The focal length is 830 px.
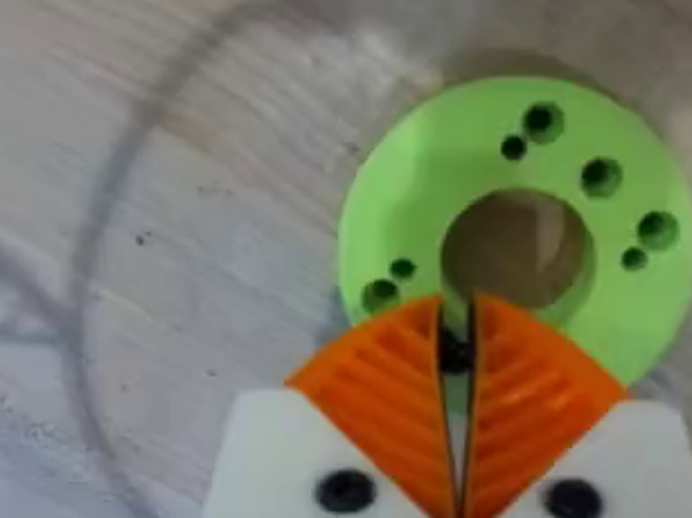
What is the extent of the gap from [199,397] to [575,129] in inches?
4.98

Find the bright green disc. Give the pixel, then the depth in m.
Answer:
(611,206), 0.194 m

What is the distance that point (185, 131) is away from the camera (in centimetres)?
21.7

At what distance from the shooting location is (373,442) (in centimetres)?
15.3

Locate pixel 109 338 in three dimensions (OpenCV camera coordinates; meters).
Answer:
(-0.064, 0.022, 0.235)

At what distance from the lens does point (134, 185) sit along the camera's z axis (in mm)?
223

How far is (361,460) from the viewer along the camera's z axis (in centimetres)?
14.7

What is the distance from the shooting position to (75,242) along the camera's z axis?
9.00 inches

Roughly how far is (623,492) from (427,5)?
4.91 inches

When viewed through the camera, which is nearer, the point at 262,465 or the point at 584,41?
the point at 262,465

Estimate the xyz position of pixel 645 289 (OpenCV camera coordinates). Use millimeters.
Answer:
(76, 8, 202)

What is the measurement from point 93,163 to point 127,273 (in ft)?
0.099

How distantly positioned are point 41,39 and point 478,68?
0.356 ft

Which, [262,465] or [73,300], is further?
[73,300]

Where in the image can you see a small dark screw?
[447, 354]

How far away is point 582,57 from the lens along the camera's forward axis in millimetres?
202

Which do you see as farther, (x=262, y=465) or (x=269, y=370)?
(x=269, y=370)

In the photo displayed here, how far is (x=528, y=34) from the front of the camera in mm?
202

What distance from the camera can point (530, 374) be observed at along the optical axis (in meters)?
0.168
